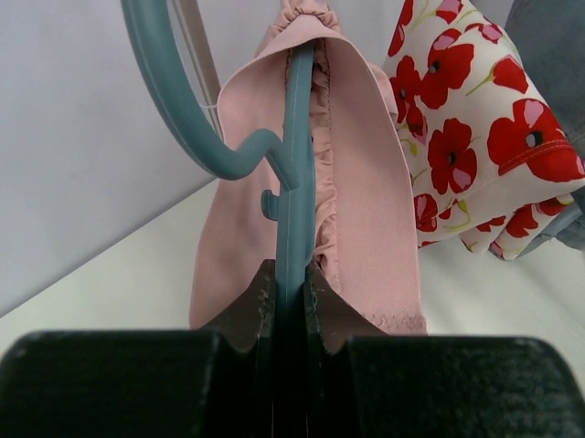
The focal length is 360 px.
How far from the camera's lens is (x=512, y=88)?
0.785 feet

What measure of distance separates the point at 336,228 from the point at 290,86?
7.5cm

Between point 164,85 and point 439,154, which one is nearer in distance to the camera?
point 164,85

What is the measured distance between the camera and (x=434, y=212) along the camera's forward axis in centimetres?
31.0

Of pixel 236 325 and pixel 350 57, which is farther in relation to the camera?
pixel 350 57

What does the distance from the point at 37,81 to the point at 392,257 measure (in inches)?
16.04

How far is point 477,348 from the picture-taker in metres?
0.033

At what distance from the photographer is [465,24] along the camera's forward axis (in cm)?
27.5

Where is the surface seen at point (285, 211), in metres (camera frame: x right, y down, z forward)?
(-0.003, -0.003, 0.128)

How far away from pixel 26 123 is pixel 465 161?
456 millimetres

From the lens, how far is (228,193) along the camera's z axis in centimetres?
16.9

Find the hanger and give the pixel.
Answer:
[297, 155]

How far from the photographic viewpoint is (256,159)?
0.305 ft

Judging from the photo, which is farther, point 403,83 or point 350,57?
point 403,83

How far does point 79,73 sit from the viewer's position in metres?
0.390

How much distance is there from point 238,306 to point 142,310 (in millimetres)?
550

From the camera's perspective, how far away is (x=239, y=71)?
0.160 meters

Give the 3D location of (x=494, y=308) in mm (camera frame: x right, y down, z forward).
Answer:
(304, 134, 525)
